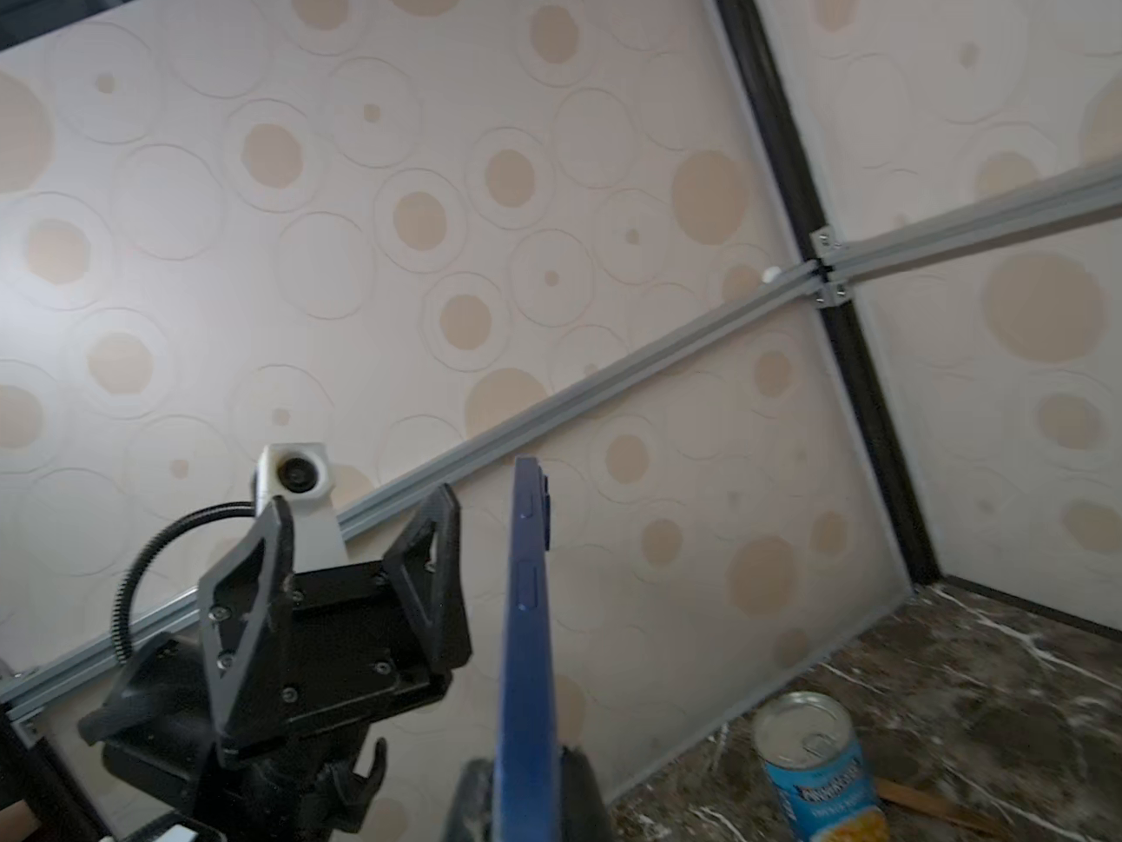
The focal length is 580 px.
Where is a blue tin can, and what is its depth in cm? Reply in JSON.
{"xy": [822, 786], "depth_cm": 48.1}
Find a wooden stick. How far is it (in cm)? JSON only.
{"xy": [931, 805], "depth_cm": 51.7}
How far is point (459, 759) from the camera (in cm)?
70.9
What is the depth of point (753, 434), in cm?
76.1
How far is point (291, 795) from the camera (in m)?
0.290
